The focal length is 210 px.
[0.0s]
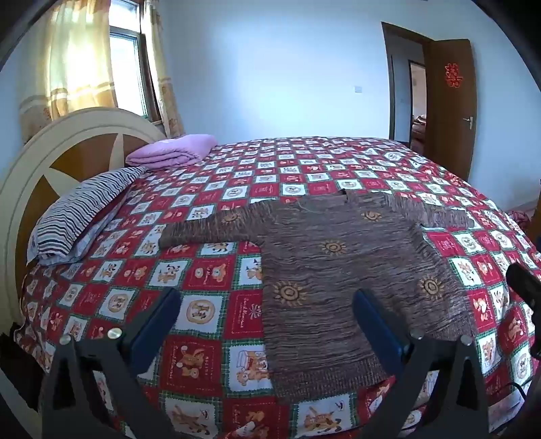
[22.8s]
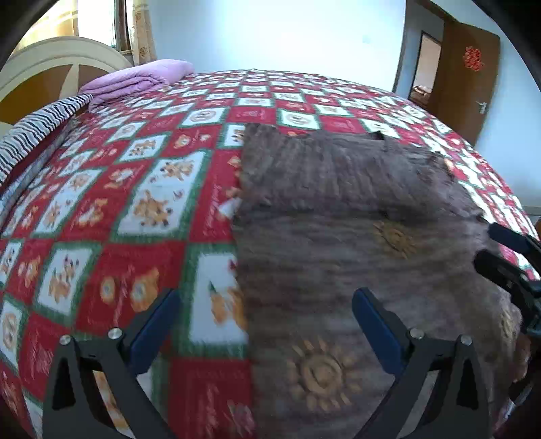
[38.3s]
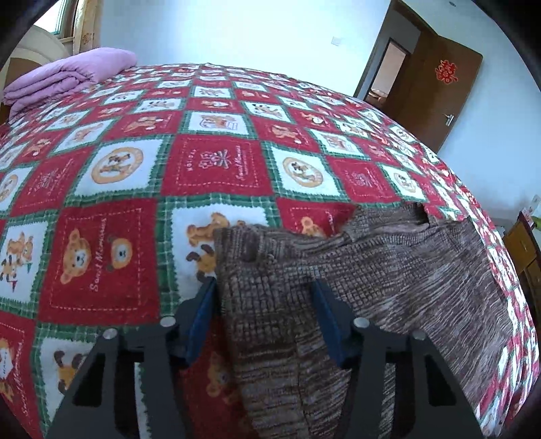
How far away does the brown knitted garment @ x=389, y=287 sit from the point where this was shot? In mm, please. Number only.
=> 138
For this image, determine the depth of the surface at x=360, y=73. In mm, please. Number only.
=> 1569
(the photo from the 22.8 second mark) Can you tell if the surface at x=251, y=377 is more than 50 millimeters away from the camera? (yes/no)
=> Yes
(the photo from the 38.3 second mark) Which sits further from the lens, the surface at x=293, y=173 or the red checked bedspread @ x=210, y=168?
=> surface at x=293, y=173
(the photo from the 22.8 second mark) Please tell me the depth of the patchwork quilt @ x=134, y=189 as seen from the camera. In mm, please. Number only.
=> 222
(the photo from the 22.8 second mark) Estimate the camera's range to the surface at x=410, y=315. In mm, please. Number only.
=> 133
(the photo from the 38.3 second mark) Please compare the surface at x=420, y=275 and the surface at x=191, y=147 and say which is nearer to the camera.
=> surface at x=420, y=275
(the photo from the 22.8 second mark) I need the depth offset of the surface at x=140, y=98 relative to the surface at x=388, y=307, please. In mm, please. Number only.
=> 434
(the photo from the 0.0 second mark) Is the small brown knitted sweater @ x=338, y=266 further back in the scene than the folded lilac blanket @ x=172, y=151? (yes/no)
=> No
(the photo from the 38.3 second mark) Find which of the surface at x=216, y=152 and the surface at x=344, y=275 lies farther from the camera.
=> surface at x=216, y=152
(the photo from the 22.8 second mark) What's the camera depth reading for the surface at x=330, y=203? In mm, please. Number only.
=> 214
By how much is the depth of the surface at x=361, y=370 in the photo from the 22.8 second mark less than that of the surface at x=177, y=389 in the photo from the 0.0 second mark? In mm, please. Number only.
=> 103
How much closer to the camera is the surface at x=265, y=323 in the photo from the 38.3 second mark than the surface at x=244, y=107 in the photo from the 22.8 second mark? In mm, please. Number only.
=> 306
